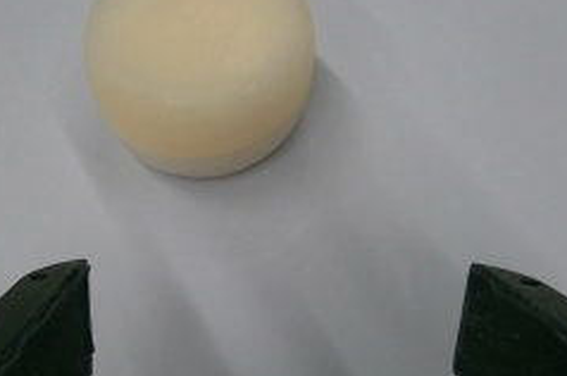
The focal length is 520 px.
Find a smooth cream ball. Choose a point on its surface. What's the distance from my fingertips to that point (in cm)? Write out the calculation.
Where the fingertips would meet: at (264, 282), depth ≈ 11.2 cm
Smooth cream ball: at (201, 32), depth ≈ 13.2 cm
Forward = object depth - fingertip depth = 13.2 - 11.2 = 2.0 cm
Right of the fingertips ≈ -1.4 cm
Down from the fingertips ≈ -6.3 cm
Total distance = √(forward² + right² + down²) = √(2.0² + (-1.4)² + (-6.3)²) = 6.8 cm
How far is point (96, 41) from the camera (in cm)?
13.9
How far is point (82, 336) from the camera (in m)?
0.09
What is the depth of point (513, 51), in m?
0.17
